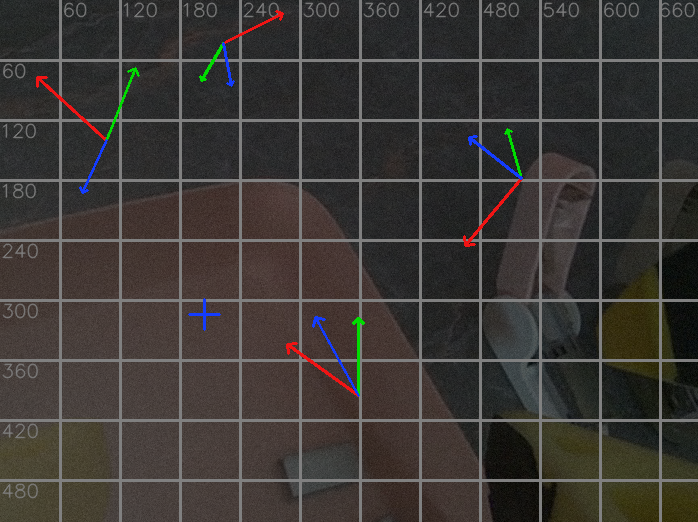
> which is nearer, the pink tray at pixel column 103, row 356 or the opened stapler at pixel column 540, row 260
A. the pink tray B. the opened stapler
A
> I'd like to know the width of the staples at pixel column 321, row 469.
0.5 inches
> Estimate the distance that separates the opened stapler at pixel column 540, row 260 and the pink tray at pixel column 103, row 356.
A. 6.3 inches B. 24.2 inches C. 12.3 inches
A
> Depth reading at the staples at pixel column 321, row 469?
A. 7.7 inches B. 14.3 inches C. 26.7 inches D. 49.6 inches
A
